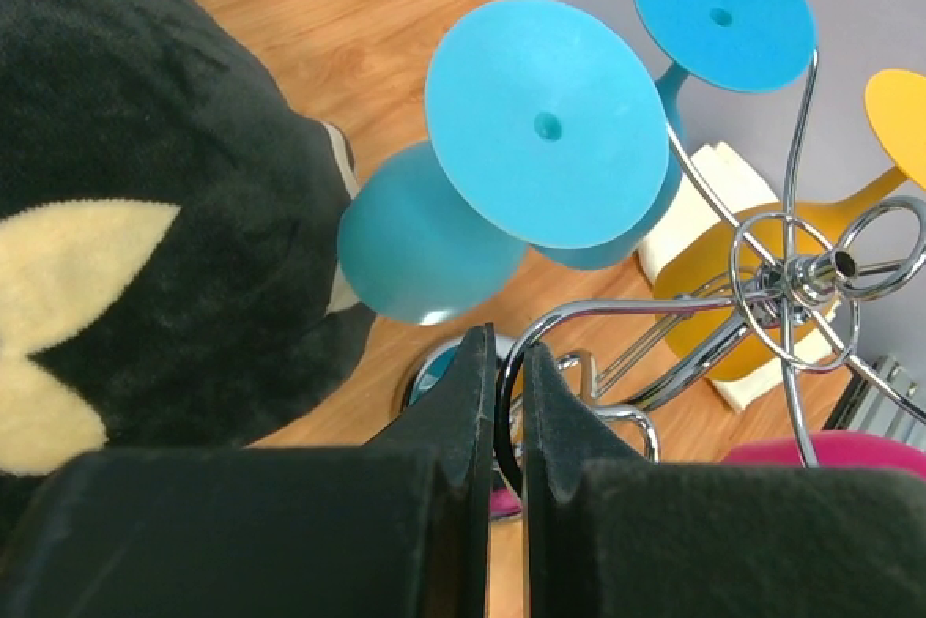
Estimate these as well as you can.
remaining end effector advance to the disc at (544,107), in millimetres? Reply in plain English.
65mm or so.
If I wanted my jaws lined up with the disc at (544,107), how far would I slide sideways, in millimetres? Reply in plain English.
Maybe 8mm to the right.
